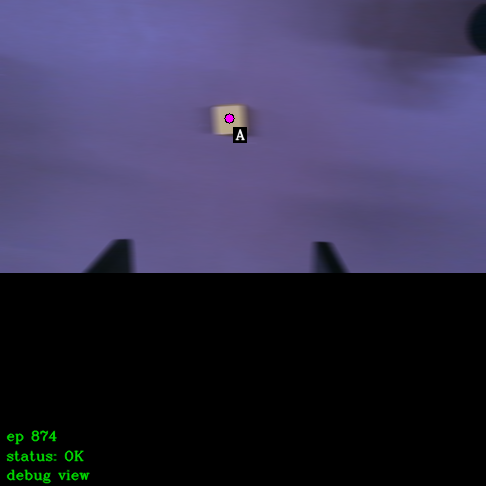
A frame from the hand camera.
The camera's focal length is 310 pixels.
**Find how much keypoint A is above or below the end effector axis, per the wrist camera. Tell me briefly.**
4.6 cm up in the tool frame.

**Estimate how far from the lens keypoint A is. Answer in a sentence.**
Its depth is about 54.4 cm.

